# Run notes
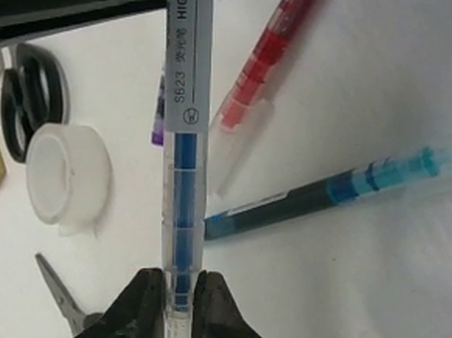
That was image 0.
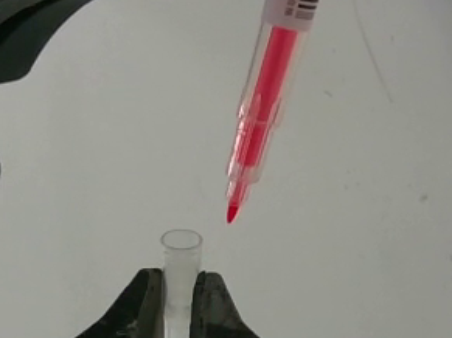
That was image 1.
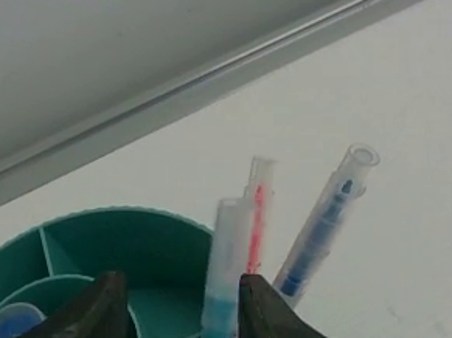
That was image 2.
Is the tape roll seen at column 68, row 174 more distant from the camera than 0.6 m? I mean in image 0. no
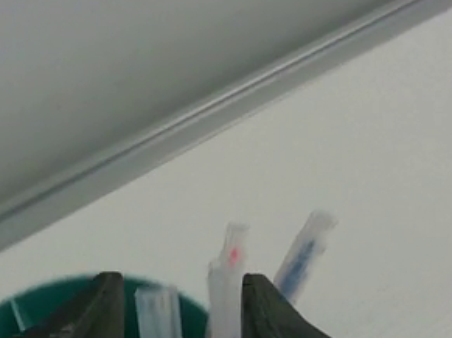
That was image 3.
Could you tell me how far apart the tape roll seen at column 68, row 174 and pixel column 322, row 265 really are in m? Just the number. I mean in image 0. 0.136
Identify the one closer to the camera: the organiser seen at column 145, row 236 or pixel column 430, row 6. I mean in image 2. organiser seen at column 145, row 236
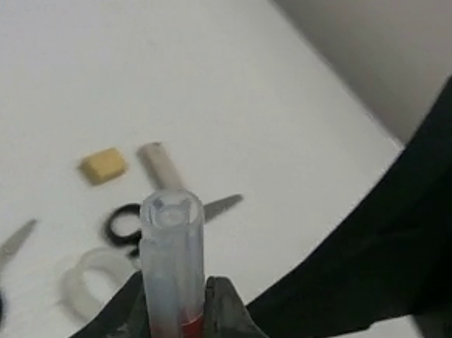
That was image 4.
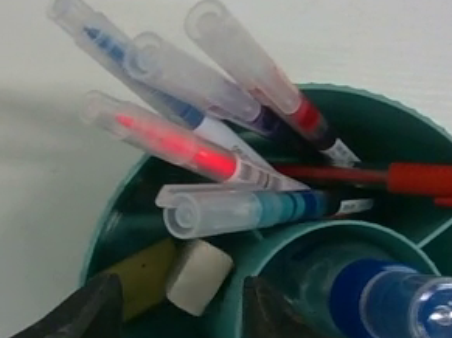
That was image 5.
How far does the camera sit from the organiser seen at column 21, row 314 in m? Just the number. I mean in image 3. 0.251
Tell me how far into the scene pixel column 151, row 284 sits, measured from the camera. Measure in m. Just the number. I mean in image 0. 0.132
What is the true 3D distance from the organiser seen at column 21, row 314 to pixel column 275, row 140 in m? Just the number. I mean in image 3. 0.231
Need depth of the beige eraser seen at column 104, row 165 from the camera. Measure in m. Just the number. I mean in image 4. 0.478
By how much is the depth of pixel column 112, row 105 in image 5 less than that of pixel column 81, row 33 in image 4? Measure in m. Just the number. 0.438
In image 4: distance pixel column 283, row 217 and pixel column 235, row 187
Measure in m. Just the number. 0.056
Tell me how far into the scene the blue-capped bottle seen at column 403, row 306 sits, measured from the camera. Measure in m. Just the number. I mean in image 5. 0.130
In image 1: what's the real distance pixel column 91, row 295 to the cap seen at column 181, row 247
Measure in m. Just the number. 0.651
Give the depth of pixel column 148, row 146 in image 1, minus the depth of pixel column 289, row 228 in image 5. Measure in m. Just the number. 0.643
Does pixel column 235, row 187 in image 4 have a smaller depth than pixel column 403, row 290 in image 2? no
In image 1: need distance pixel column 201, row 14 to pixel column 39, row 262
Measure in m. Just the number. 0.413
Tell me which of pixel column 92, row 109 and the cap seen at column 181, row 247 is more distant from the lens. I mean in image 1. pixel column 92, row 109
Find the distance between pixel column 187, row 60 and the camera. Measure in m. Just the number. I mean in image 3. 0.481
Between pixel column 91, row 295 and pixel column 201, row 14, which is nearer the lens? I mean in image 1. pixel column 91, row 295
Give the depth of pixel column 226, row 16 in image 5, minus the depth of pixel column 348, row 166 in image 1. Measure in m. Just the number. -0.612
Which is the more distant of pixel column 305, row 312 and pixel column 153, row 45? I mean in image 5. pixel column 305, row 312
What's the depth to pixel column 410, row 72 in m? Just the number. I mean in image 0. 0.176
